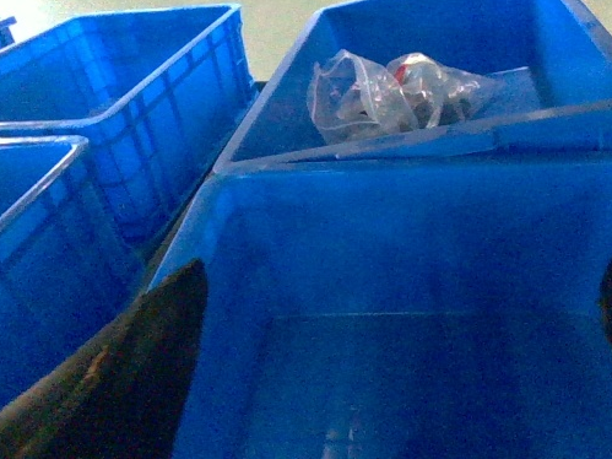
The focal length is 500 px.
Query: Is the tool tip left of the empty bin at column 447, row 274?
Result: Yes.
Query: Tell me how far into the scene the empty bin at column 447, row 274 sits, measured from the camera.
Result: 411 mm.
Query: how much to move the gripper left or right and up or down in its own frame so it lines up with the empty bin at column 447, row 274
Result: 65 mm to the right / 209 mm down.
